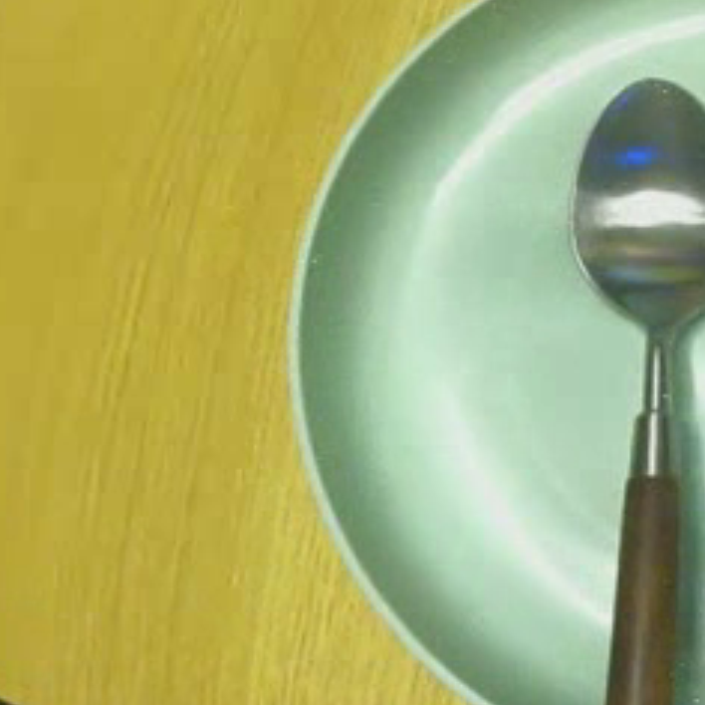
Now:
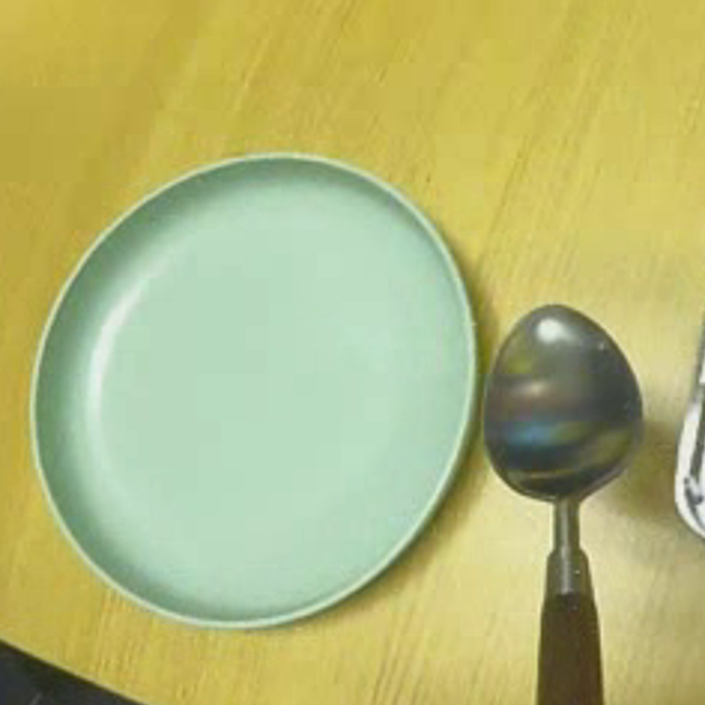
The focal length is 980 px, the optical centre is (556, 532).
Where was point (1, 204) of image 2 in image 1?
[158, 85]
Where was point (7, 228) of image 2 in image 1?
[174, 117]
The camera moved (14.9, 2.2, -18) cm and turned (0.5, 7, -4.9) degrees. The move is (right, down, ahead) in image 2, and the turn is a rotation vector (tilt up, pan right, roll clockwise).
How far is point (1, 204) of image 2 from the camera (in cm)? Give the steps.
In image 1: (158, 85)
Lens distortion: too large to triangulate
Depth by eye ≈ 44.1 cm
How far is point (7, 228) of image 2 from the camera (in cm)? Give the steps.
In image 1: (174, 117)
Lens distortion: too large to triangulate
Depth by eye ≈ 43.9 cm
